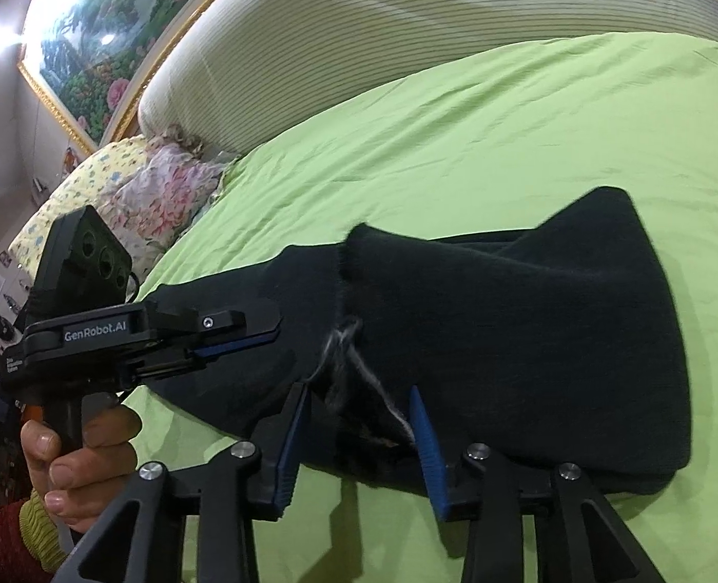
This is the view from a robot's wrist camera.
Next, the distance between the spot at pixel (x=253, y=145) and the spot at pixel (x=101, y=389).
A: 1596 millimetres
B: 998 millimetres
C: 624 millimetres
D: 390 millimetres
C

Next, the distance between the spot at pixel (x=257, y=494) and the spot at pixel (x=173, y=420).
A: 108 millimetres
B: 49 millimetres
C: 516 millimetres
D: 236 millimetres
D

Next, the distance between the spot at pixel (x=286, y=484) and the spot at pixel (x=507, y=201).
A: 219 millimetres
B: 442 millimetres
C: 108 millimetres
A

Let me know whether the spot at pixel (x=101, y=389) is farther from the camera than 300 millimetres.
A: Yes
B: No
B

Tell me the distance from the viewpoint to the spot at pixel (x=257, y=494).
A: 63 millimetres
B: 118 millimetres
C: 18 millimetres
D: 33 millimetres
A

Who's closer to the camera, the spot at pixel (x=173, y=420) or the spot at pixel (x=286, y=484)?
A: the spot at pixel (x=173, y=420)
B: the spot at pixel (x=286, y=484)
B

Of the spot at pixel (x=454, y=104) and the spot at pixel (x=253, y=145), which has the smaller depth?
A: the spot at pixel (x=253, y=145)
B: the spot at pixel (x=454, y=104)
B

